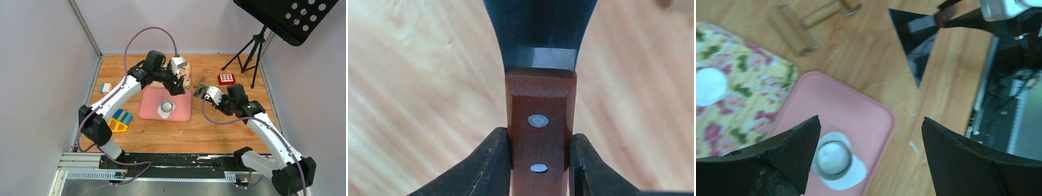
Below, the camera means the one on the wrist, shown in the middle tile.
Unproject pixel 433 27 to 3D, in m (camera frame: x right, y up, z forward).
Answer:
(-0.059, 0.049, 0.256)

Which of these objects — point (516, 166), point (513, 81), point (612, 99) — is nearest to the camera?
point (513, 81)

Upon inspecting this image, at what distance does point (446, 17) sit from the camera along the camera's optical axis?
25.6cm

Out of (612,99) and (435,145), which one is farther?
(612,99)

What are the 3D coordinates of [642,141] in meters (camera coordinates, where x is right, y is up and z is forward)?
(0.113, -0.040, 0.328)

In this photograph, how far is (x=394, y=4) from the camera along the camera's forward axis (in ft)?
0.806

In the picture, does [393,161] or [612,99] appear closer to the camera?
[393,161]

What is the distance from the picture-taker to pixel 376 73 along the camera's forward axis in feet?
0.836

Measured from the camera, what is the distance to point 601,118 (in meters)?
0.310

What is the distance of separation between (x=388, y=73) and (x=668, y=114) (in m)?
0.239

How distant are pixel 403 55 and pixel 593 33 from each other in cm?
14.3

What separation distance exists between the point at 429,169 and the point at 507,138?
0.172 metres

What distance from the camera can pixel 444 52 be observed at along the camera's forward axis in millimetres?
262

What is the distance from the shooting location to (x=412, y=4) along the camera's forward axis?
248 millimetres

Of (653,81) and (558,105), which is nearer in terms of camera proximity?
(558,105)

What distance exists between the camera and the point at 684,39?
30.9cm

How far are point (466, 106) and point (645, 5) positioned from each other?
0.166 metres

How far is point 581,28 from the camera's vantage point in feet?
0.335

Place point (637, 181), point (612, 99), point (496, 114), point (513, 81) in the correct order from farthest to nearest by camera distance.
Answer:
1. point (637, 181)
2. point (612, 99)
3. point (496, 114)
4. point (513, 81)

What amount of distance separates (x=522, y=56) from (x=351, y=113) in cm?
18.9

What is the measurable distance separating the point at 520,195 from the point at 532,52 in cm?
6.2

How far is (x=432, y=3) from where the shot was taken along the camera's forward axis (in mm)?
251

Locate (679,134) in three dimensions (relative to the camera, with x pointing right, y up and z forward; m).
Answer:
(0.154, -0.036, 0.337)
